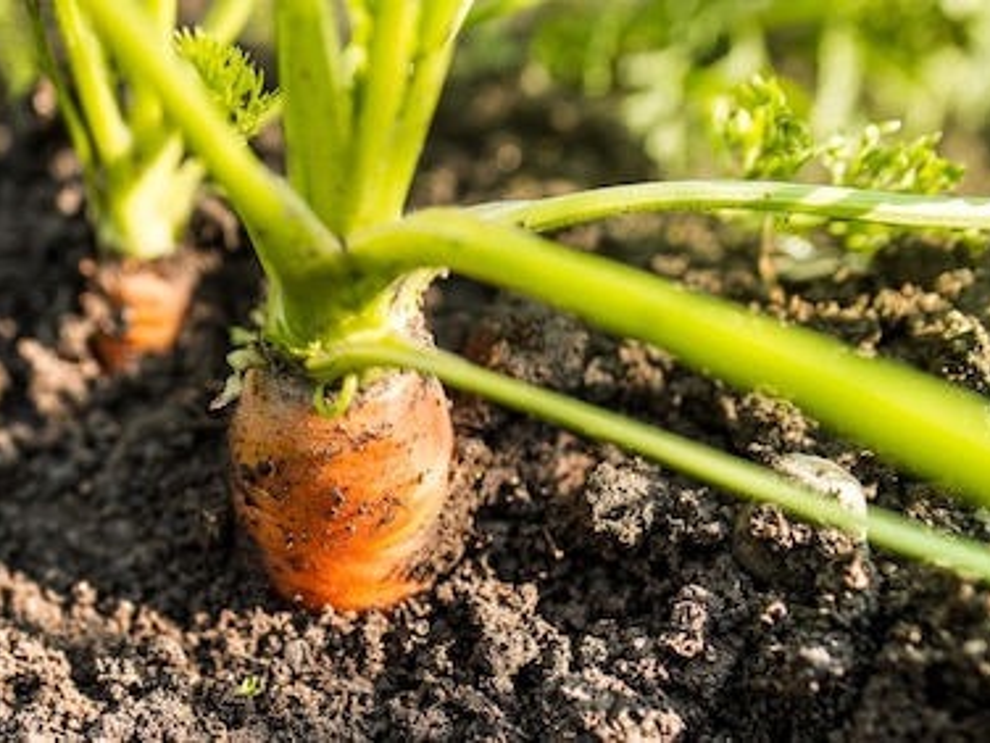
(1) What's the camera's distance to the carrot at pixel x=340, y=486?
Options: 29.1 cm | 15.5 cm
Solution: 29.1 cm
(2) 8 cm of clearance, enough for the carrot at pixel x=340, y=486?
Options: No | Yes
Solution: Yes
